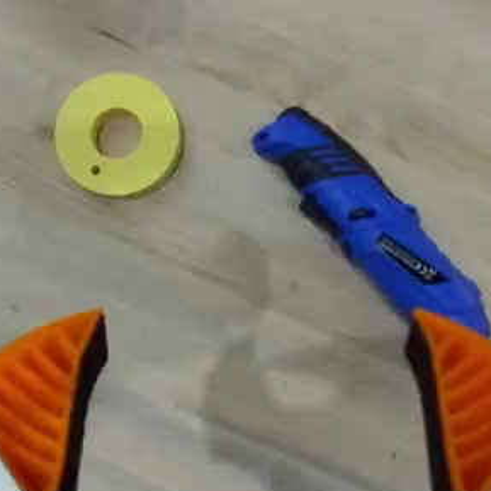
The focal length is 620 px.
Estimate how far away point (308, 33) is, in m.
0.457
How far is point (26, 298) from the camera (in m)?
0.450
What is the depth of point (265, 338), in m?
0.443
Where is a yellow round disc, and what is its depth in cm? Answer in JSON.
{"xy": [118, 133], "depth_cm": 45.3}
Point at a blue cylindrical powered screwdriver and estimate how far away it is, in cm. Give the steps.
Pixel: (369, 223)
Opposite edges: (347, 257), (405, 203)
Span in the image = √((405 - 347)² + (257 - 203)²) = 79 px
Actual span ≈ 5.3 cm
Depth = focal length × actual span / span in the image = 620 × 5.3 / 79 = 41.6 cm
